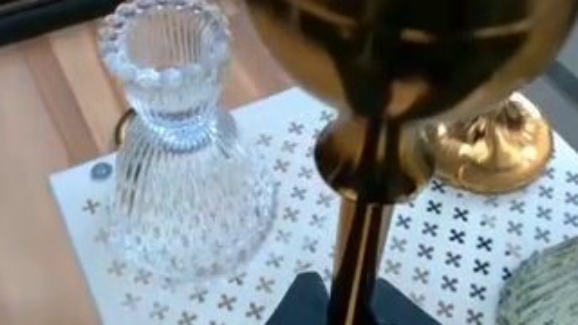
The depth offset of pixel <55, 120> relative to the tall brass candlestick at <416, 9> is 15.1 inches.
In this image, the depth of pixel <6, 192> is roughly 16.0 inches.
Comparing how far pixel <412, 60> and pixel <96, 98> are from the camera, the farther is pixel <96, 98>.
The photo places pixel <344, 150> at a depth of 3.2 inches.
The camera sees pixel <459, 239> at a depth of 9.2 inches.
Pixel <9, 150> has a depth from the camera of 16.9 inches.
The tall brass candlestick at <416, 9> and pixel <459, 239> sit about 7.3 inches from each other.
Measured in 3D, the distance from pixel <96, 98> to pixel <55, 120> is 1.4 inches.
